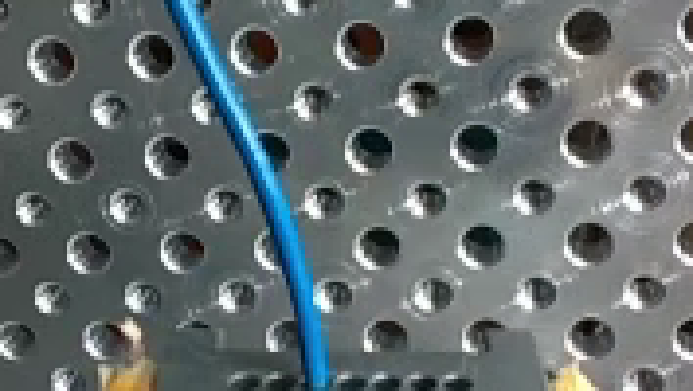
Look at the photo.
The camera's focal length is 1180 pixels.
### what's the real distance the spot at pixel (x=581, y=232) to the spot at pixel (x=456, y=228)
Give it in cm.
approximately 2.4 cm

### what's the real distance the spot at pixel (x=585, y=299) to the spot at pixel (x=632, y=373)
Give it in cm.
approximately 1.9 cm

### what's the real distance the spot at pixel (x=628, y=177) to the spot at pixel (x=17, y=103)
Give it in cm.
approximately 11.9 cm

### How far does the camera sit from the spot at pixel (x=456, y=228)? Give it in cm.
approximately 22.6 cm

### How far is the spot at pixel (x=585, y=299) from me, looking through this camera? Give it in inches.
approximately 8.9 in

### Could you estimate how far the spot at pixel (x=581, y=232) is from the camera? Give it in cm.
approximately 22.7 cm

